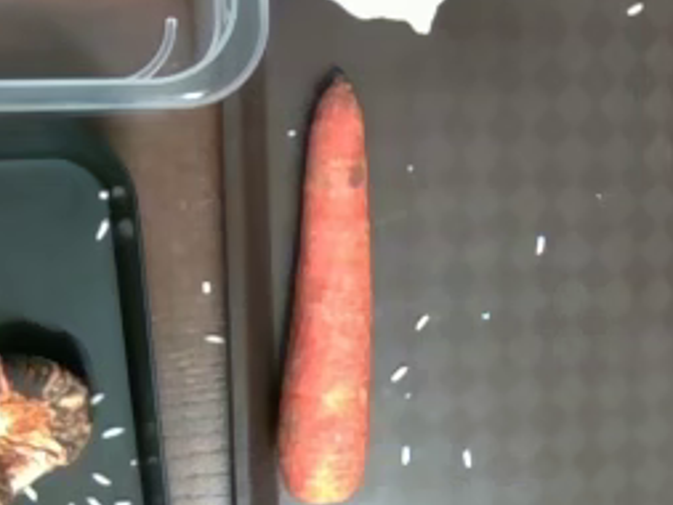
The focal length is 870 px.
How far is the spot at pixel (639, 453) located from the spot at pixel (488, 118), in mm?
About 141 mm, straight-line.
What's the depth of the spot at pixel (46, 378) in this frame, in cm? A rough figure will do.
Close to 27 cm.
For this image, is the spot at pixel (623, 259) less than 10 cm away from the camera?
No.
